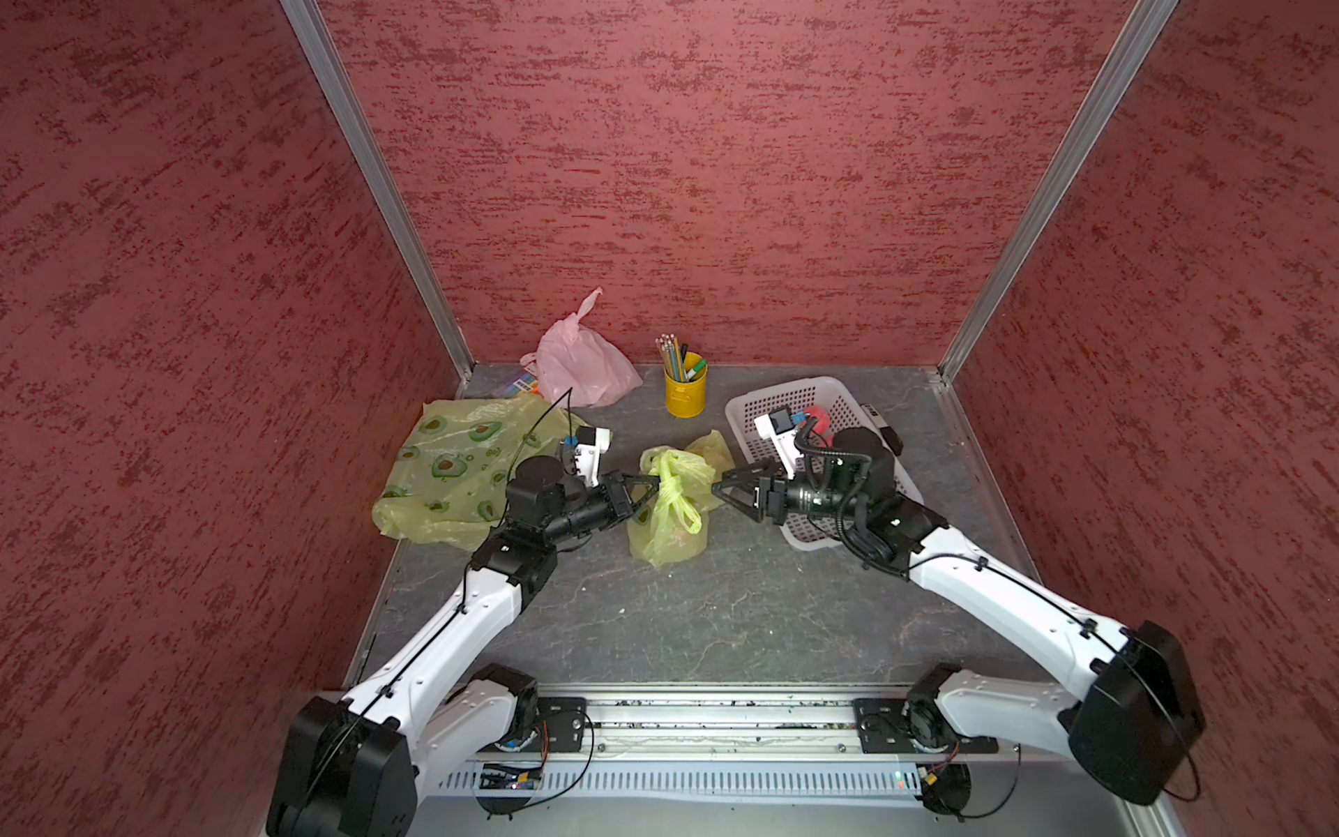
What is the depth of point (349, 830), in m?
0.391
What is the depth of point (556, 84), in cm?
78.4
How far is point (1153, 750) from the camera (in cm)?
40.4
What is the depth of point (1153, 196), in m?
0.733
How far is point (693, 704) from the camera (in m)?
0.789
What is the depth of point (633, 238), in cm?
99.7
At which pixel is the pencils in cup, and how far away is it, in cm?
(674, 354), 104.0 cm
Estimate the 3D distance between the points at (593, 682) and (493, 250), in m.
0.824
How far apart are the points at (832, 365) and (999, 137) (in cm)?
54.8
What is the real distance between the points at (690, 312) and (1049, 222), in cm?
70.7
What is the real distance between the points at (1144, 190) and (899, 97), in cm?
38.3
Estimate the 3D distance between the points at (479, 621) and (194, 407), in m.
0.418
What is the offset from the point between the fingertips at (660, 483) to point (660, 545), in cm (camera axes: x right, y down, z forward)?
-0.2, 9.8, 1.9
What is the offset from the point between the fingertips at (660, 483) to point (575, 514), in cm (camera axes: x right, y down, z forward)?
-10.8, 2.8, -9.3
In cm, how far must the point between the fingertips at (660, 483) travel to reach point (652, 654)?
29.7
